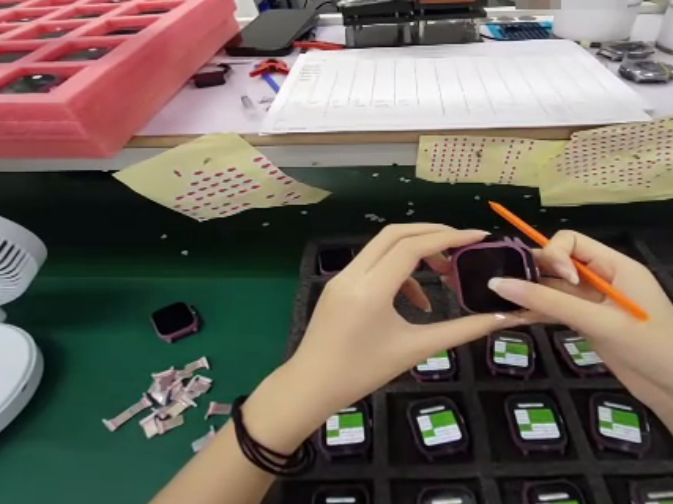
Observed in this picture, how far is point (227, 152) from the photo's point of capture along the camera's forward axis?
0.418m

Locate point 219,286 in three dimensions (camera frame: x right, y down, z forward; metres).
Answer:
(-0.127, 0.046, 0.594)

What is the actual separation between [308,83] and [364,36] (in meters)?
0.232

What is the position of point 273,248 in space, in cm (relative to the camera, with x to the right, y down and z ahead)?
(-7.6, -1.0, 64.4)

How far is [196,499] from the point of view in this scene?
306mm

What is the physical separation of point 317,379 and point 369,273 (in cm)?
7.3

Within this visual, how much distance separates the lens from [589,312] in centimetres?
24.9

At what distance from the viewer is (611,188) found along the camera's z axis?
41.6cm

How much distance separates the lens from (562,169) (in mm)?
396

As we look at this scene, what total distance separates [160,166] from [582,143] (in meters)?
0.356

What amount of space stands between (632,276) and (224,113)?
0.346 metres

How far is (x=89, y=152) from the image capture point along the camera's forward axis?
36.8 centimetres

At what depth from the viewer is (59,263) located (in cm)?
70.0

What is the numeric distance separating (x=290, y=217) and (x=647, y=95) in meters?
0.467

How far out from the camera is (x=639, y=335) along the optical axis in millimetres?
246

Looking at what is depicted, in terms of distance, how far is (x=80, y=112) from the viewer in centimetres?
32.5

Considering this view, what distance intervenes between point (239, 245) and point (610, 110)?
471 millimetres

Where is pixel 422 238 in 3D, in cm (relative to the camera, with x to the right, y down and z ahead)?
(4.5, -1.0, 26.6)
